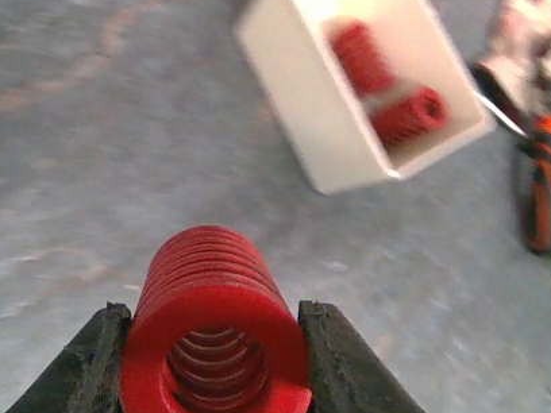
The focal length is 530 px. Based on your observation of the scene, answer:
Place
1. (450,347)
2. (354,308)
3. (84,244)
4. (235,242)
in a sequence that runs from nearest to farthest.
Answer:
1. (235,242)
2. (84,244)
3. (354,308)
4. (450,347)

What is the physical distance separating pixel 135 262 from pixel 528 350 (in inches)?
12.15

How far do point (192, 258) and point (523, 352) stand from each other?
0.385 meters

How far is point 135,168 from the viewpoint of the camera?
0.297m

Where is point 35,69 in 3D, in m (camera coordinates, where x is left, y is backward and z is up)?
(0.135, -0.280, 0.077)

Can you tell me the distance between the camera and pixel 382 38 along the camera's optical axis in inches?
15.03

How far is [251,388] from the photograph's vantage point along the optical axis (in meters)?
0.095

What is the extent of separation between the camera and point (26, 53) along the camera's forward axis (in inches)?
11.01

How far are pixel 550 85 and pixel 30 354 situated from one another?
1.535ft

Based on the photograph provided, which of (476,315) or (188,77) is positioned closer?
(188,77)

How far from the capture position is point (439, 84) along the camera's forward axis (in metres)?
0.371

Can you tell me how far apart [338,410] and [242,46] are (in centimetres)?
31.9

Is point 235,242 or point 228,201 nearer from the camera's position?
point 235,242

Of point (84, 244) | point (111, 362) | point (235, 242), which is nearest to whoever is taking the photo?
point (111, 362)

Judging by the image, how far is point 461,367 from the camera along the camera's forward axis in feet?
1.254

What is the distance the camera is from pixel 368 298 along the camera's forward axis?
35.7 centimetres

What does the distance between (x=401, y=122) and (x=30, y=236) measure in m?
0.246

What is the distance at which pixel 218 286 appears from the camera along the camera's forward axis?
84 millimetres

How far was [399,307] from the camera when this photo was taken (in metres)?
0.369

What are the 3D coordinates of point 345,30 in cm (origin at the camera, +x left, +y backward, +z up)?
(-5.0, -38.5, 12.9)

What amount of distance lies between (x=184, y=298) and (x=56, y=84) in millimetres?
243

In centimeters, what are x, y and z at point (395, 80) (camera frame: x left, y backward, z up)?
(-8.7, -39.1, 9.3)
